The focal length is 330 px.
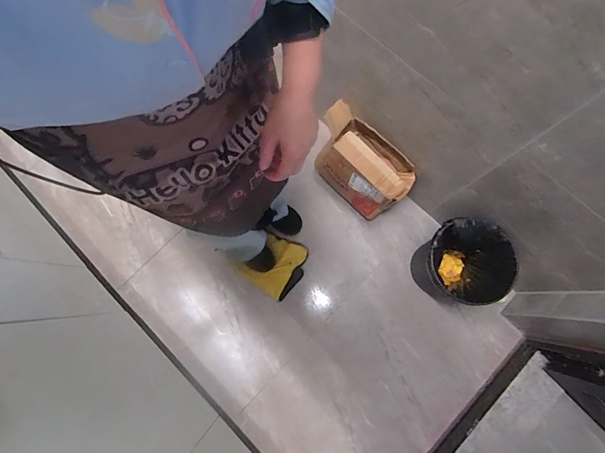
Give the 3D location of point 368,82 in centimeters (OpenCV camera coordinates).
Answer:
(17.1, -37.0, 83.9)

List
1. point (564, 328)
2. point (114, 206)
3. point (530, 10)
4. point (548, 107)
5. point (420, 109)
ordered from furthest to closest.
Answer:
1. point (114, 206)
2. point (564, 328)
3. point (420, 109)
4. point (548, 107)
5. point (530, 10)

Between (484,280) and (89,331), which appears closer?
(89,331)

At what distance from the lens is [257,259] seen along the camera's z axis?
1.13 meters

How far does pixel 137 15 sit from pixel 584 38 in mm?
556

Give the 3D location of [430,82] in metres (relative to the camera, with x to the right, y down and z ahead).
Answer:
(0.277, -0.313, 0.709)

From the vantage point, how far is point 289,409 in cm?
102.9

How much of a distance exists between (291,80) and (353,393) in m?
0.98

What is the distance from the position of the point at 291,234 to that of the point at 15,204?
42.09 inches

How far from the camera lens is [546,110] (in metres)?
0.56

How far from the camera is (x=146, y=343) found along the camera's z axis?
953mm

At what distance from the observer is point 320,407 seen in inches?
40.41

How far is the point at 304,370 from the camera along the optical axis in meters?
1.06

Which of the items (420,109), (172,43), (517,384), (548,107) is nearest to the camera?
(172,43)

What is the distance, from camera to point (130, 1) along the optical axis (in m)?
0.17

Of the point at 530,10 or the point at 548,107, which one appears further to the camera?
the point at 548,107

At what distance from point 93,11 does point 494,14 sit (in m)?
0.57

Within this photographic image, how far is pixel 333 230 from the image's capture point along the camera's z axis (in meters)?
1.15

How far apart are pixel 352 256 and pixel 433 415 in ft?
1.79

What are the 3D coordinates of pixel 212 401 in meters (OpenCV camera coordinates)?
(-0.279, 0.542, 1.008)

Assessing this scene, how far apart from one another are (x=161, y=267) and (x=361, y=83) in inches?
34.65

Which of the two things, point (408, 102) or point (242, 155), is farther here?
point (408, 102)

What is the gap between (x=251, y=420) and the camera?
3.372 feet
